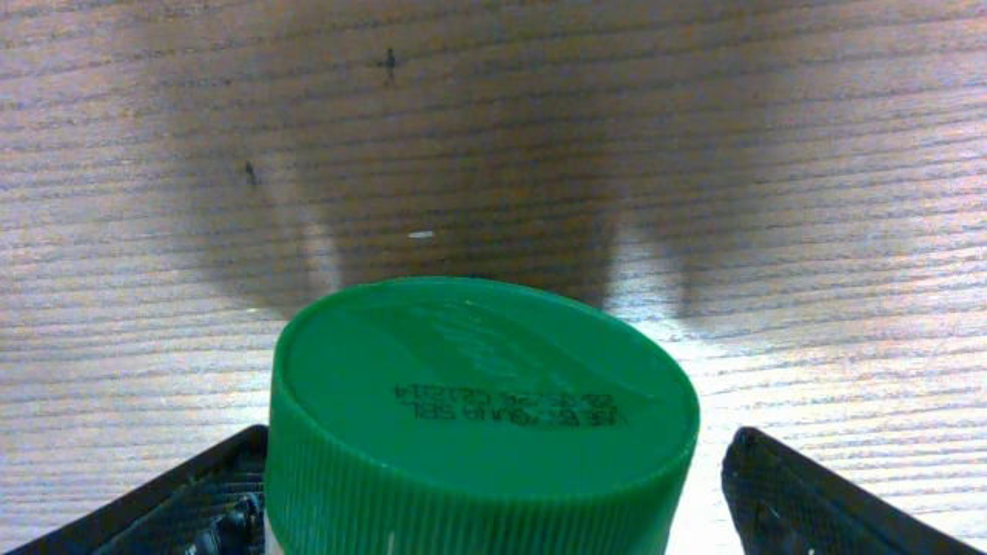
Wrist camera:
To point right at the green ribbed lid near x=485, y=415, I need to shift 0 inches to the left and 1 inch up.
